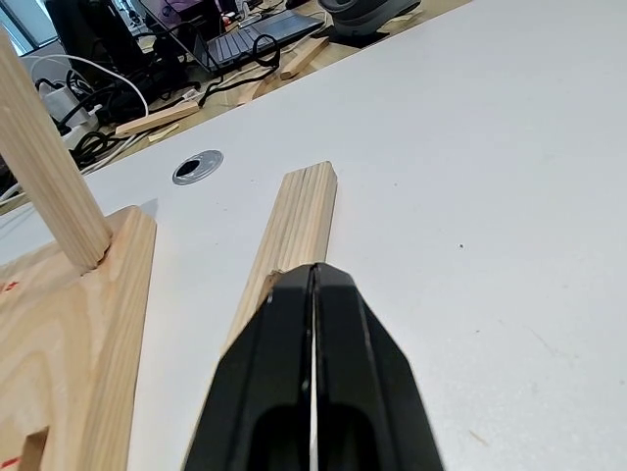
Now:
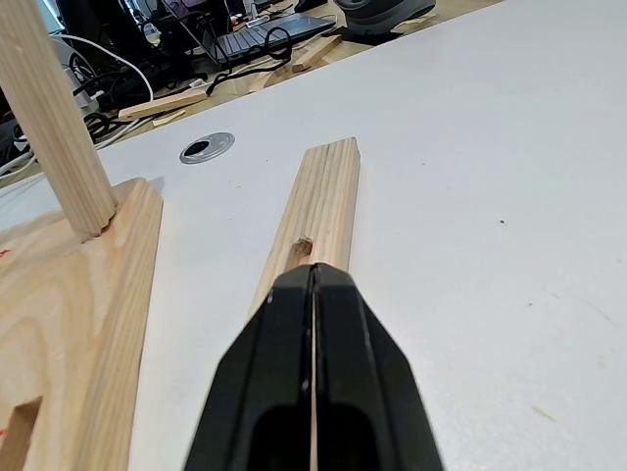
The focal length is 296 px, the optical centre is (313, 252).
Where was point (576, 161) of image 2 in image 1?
[539, 180]
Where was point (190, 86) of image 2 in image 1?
[183, 98]
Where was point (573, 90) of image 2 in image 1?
[546, 99]
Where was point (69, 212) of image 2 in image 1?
[66, 248]
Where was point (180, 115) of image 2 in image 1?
[174, 129]
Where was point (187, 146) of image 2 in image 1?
[179, 166]
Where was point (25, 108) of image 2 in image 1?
[17, 159]
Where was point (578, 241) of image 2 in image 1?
[530, 267]
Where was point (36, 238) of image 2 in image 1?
[41, 271]
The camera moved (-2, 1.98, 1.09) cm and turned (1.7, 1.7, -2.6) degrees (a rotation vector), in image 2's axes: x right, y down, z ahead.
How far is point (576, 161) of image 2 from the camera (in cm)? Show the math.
Match in image 1: (539, 180)
Lens distortion: small
With the camera's turn undone = (539, 180) rotated by (-1.7, -1.7, 2.6) degrees = (527, 201)
Shift in x = 527 - 576 = -49 px
Pixels from centre = 527 - 313 = 214 px
Depth = (focal length * move right - pixels from centre * move ahead) / shift = (296 * (-2) - 214 * 1.09) / (-49) = (-592 - 233.26) / (-49) = -825.26 / (-49) = 16.8 cm
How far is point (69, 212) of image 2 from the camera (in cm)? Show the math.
Match in image 1: (66, 248)
Lens distortion: small
With the camera's turn undone = (66, 248) rotated by (-1.7, -1.7, 2.6) degrees = (51, 245)
Shift in y = 245 - 212 = 33 px
Pixels from centre = 245 - 252 = -7 px
Depth = (focal length * move down - pixels from centre * move ahead) / shift = (296 * 1.98 - (-7) * 1.09) / 33 = (586.08 - (-7.63)) / 33 = 593.71 / 33 = 18.0 cm
